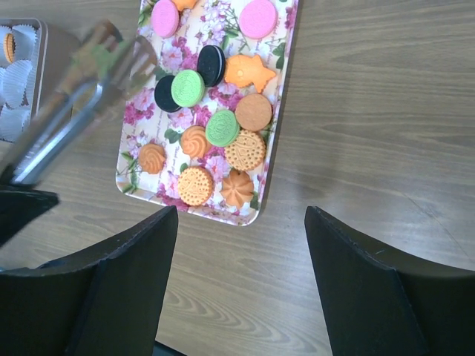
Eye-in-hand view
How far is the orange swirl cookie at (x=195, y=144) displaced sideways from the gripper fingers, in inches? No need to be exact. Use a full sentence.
The left/right displacement of the orange swirl cookie at (x=195, y=144) relative to the tool tip is 2 inches left.

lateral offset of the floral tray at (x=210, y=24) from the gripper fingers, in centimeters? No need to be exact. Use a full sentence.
Laterally, the floral tray at (x=210, y=24) lies away from the gripper tips by 4 centimeters left.

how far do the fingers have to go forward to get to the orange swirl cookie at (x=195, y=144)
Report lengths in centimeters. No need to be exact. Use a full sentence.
Projected onto the approach axis, the distance from the fingertips to the orange swirl cookie at (x=195, y=144) comes to 17 centimeters.

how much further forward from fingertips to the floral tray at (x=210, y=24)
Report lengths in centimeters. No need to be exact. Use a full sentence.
Moving straight along its axis, the tool tip reaches the level of the floral tray at (x=210, y=24) after 30 centimeters.

